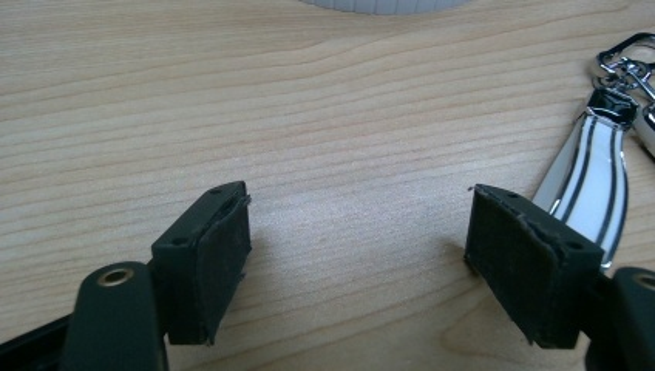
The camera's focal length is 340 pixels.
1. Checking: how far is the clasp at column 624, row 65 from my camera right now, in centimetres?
13.9 centimetres
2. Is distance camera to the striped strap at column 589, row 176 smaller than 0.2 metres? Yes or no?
Yes
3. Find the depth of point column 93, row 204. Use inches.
4.3 inches
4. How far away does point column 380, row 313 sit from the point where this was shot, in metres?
0.095 metres
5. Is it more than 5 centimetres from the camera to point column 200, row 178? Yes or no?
Yes
